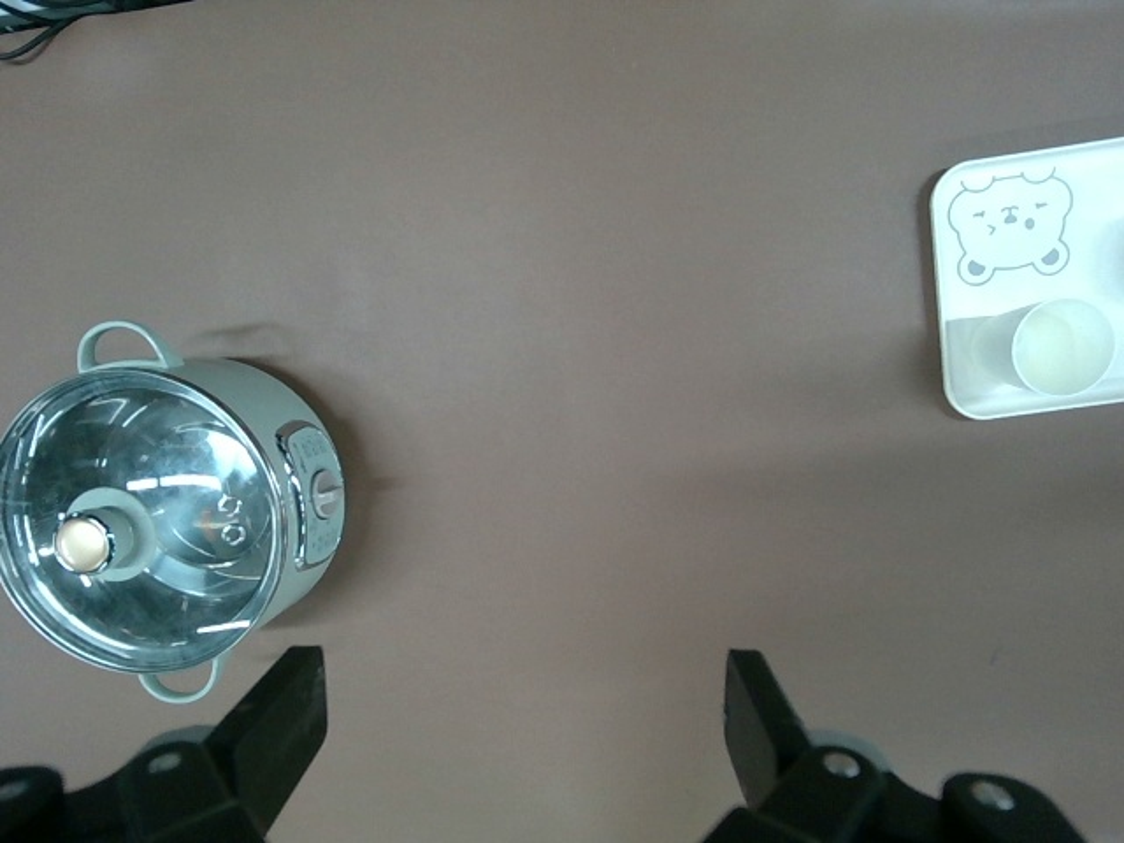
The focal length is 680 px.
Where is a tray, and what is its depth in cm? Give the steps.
Pixel: (973, 378)
Edges: (1024, 154), (1045, 411)
Apparent span = √((1045 − 1024)² + (411 − 154)²) = 258 px
Actual span ≈ 22.2 cm
Distance from the camera = focal length × actual span / apparent span = 680 × 22.2 / 258 = 58.5 cm
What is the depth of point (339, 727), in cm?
67.7
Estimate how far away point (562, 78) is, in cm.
59.2
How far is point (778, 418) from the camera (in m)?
0.615
